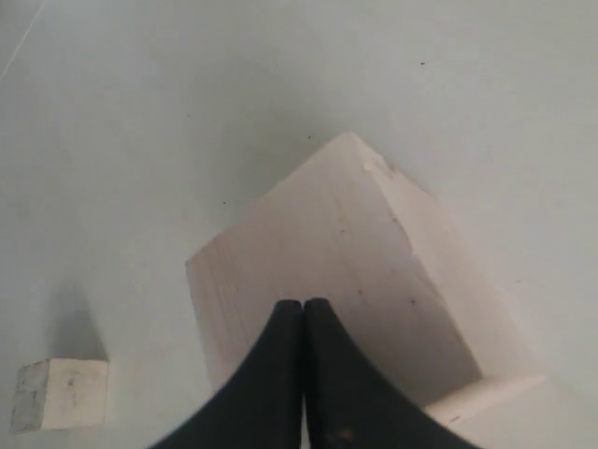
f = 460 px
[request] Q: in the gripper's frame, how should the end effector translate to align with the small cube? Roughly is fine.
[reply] 15 cm to the left and 13 cm down.
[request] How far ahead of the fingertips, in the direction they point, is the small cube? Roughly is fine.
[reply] Close to 13 cm.
